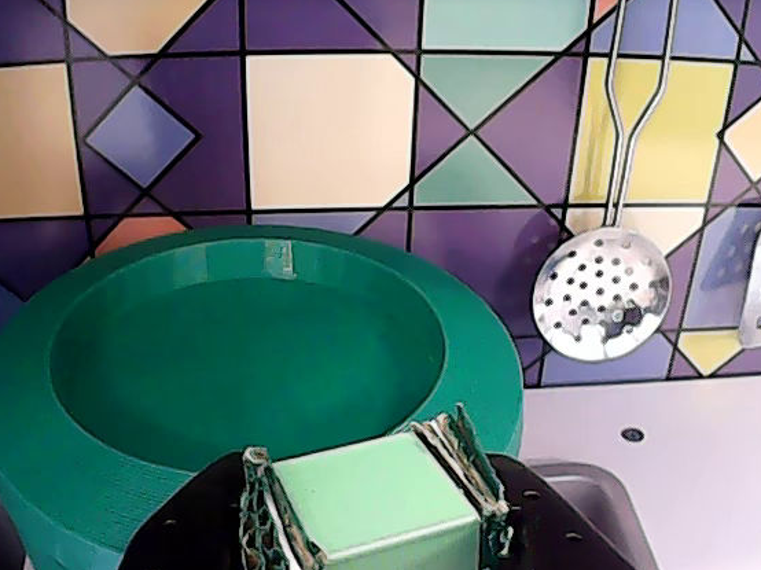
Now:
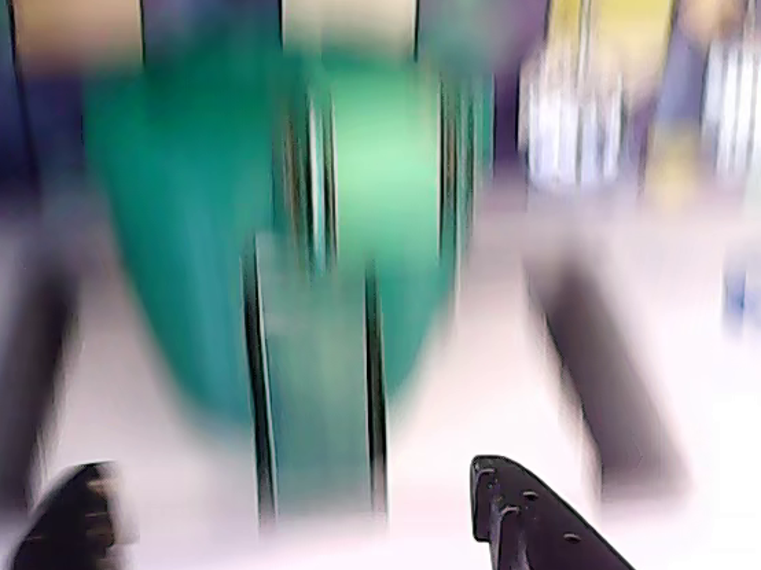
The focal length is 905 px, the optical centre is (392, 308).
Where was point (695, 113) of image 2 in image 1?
[730, 296]
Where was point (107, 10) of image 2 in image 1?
[53, 202]
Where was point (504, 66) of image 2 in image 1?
[514, 253]
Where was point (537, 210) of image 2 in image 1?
[553, 410]
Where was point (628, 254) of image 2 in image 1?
[659, 466]
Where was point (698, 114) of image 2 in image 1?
[733, 297]
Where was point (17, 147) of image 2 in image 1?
out of view
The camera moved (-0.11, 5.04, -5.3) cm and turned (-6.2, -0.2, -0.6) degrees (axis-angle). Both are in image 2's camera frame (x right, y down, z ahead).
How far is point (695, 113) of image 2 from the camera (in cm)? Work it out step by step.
Same point in image 1: (730, 296)
Lens distortion: too large to triangulate
Estimated depth ≈ 42.6 cm
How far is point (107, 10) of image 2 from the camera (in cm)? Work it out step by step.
Same point in image 1: (53, 202)
Lens distortion: too large to triangulate
Estimated depth ≈ 35.9 cm
